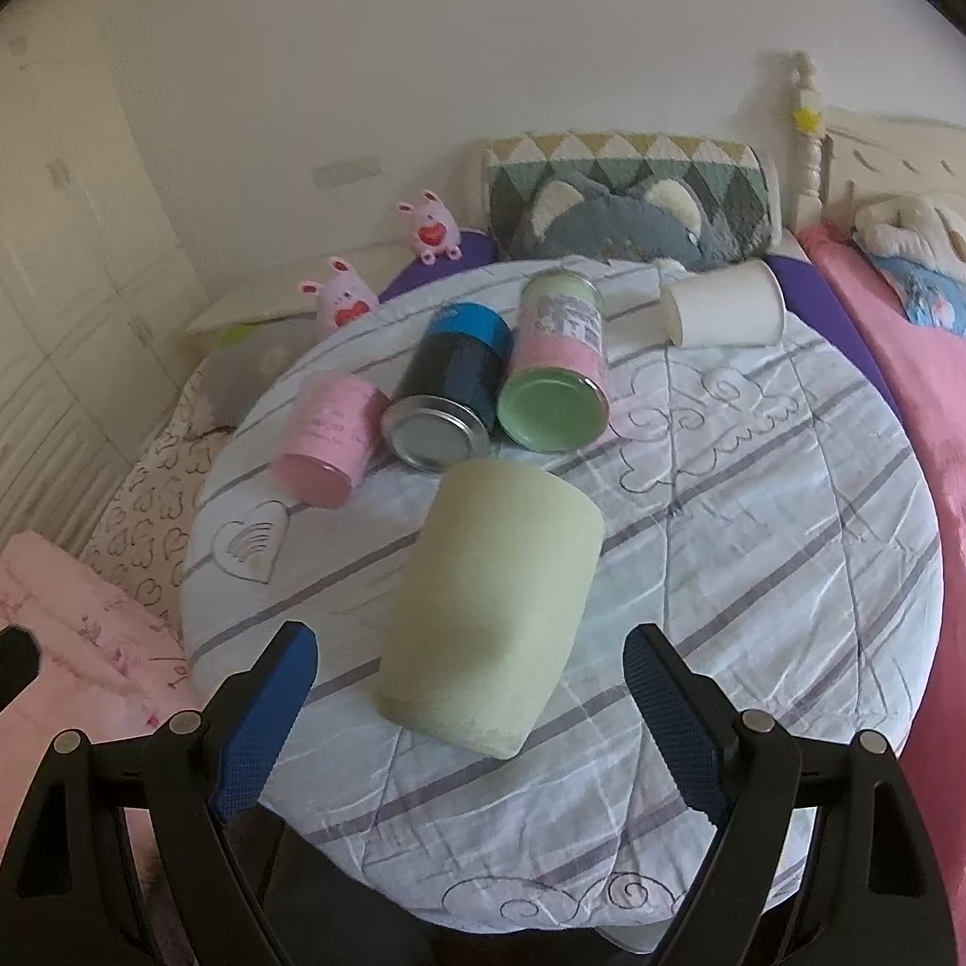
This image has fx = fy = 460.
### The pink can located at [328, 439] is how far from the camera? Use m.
0.255

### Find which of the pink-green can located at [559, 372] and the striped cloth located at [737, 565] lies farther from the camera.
pink-green can

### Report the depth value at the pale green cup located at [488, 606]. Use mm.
155

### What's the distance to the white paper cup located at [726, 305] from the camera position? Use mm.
275

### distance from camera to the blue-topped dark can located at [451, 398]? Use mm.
242

